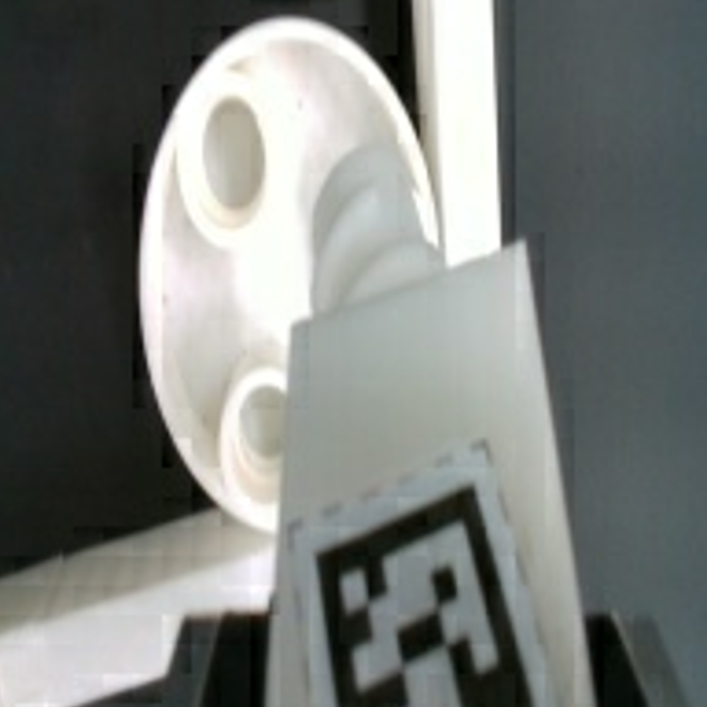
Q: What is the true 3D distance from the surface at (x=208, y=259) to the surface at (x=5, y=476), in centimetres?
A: Just about 9.0 centimetres.
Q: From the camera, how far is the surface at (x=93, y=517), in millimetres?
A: The camera is 230 millimetres from the surface at (x=93, y=517).
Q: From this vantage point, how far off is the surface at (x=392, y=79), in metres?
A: Looks like 0.220 metres.
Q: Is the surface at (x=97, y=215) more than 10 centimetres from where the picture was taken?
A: yes
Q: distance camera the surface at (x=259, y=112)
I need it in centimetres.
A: Its depth is about 19.2 centimetres.
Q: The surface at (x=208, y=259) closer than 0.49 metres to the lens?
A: yes
